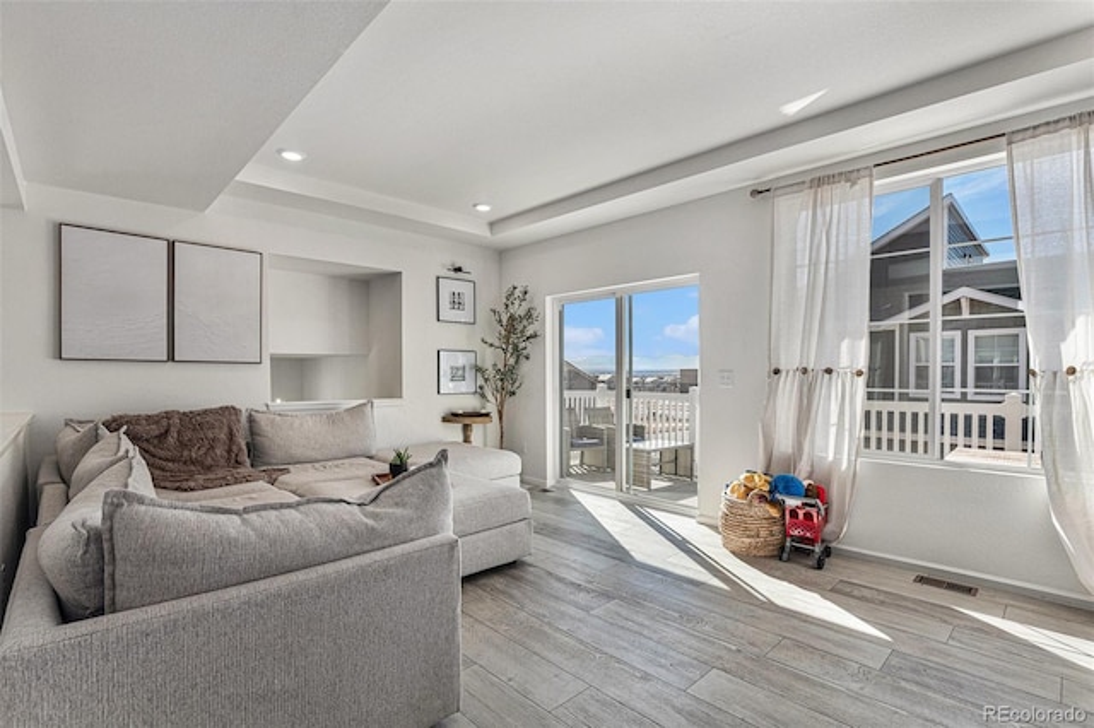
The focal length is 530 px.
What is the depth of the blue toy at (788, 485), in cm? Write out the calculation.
Edge pixels: (770, 484), (805, 486)
Actual size ≈ 22.4 cm
Apparent size = √((805 − 770)² + (486 − 484)²) = 35 px
Distance from the camera = focal length × actual size ÷ apparent size = 530 × 22.4 ÷ 35 = 339.2 cm
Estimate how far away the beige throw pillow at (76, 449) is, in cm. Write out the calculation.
Edge pixels: (98, 422), (59, 476)
Actual size ≈ 34.2 cm
Apparent size = √((98 − 59)² + (476 − 422)²) = 67 px
Distance from the camera = focal length × actual size ÷ apparent size = 530 × 34.2 ÷ 67 = 270.5 cm
